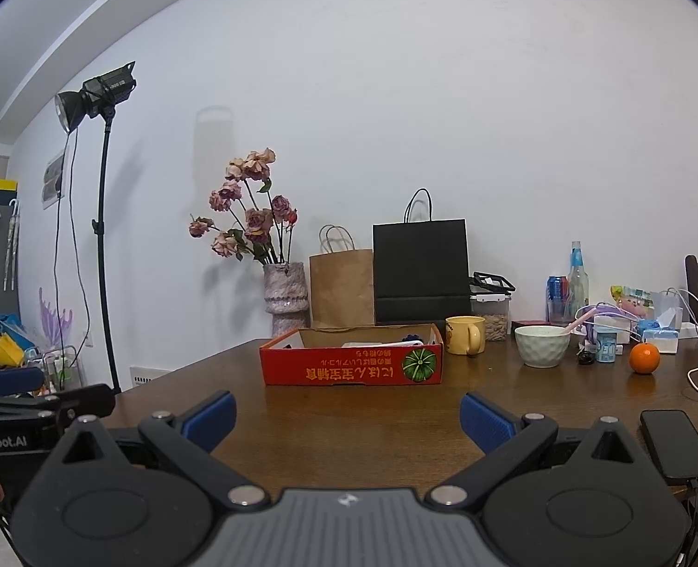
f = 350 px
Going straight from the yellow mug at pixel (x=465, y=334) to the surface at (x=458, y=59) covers 90.2 centimeters.
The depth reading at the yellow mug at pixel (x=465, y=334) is 74.1 centimeters.
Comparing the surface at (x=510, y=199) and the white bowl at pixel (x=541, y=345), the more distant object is the surface at (x=510, y=199).
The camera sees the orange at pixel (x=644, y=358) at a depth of 44.0 centimeters.
